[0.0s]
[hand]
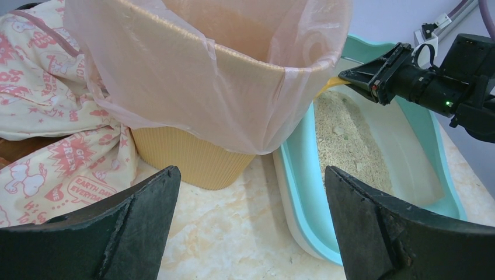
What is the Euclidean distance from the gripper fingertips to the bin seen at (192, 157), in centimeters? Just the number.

20.8

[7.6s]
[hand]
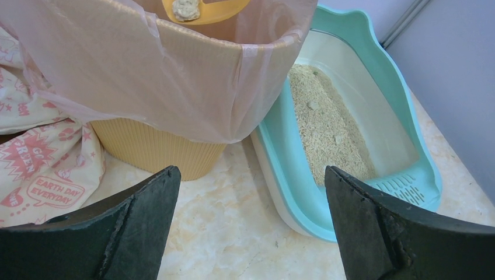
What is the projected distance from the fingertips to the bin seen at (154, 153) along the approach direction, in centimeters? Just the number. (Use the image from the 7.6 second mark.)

12.4

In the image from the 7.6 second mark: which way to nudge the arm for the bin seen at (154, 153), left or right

left

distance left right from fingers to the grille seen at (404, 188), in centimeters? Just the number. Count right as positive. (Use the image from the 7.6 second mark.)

25.2

